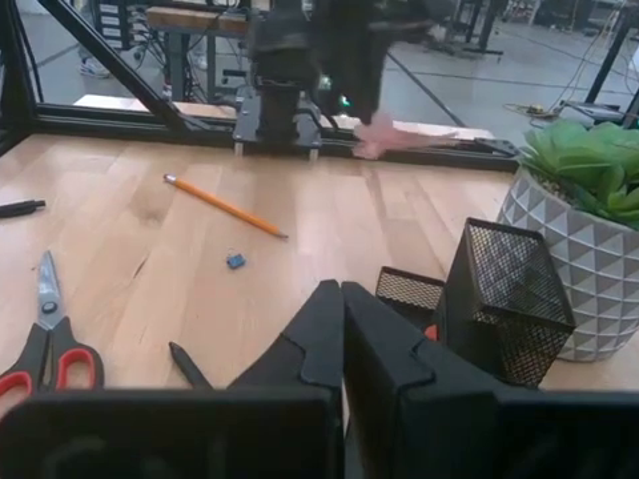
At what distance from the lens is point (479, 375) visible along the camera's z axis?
0.211 ft

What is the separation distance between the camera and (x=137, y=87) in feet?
1.85

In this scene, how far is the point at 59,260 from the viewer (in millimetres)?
371

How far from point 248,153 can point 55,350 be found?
0.39 metres

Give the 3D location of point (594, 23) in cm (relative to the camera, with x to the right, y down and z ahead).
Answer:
(266.8, -210.5, 430.3)

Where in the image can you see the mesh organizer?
[490, 309]

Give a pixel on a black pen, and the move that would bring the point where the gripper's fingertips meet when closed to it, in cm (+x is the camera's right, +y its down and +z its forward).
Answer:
[191,365], offset (-9.4, 6.8, 18.4)

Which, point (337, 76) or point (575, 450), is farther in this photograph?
point (337, 76)

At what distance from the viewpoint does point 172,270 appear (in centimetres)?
38.1

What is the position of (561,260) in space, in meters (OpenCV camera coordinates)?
(0.171, 0.015, 0.314)

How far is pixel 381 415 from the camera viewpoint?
0.236 feet

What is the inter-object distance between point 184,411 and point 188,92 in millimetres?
2025

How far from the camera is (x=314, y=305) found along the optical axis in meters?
0.09

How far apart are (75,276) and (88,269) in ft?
0.04

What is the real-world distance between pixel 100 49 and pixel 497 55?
16.174ft

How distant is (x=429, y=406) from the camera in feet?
0.18

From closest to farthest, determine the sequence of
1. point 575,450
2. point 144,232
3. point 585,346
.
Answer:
point 575,450 → point 585,346 → point 144,232

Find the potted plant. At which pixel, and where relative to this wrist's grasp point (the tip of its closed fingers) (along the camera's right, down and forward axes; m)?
(614, 218), offset (0.194, -0.033, 0.192)

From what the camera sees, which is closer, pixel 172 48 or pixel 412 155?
pixel 412 155

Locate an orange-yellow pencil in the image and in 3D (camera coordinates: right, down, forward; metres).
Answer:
(224,206), at (-0.106, -0.036, 0.476)

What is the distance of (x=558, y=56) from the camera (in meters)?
4.30
